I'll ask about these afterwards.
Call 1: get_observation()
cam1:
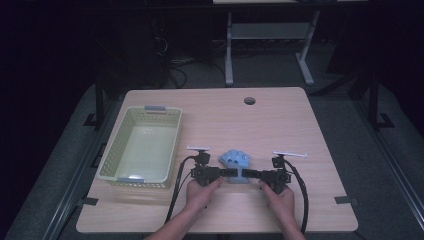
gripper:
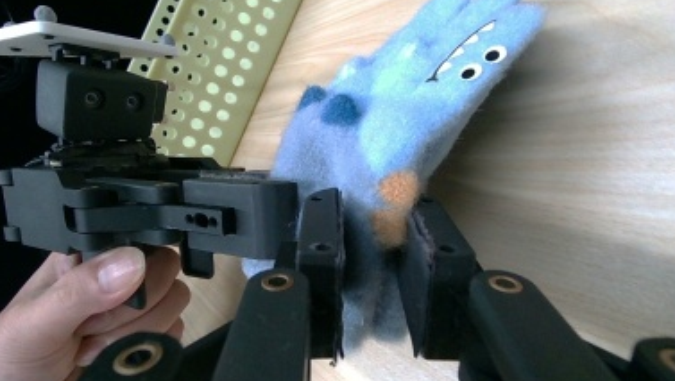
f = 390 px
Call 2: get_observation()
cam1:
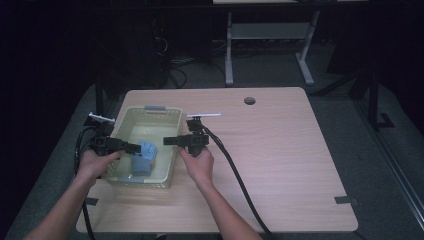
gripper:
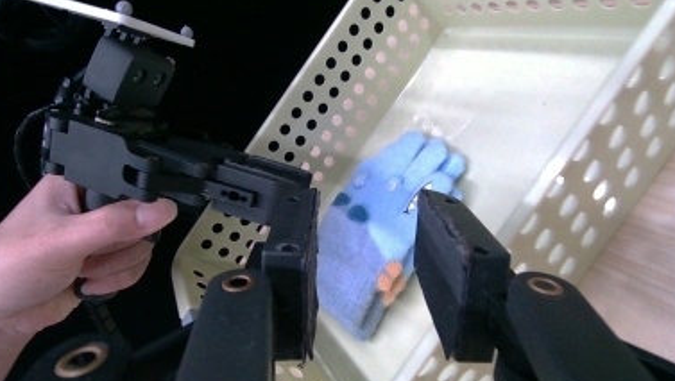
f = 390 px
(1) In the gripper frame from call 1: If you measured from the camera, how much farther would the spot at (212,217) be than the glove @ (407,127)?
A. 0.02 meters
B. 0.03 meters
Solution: B
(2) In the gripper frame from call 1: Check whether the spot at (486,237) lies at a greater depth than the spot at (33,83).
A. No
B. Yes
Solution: A
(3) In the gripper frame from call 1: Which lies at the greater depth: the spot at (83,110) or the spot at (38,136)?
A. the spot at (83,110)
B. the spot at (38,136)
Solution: B
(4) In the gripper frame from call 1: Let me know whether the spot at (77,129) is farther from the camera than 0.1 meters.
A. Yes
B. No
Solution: A
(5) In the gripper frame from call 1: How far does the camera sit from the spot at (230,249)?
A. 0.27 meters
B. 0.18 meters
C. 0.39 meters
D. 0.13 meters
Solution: D
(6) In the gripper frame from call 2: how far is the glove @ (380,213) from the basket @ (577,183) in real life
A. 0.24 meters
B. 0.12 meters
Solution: B
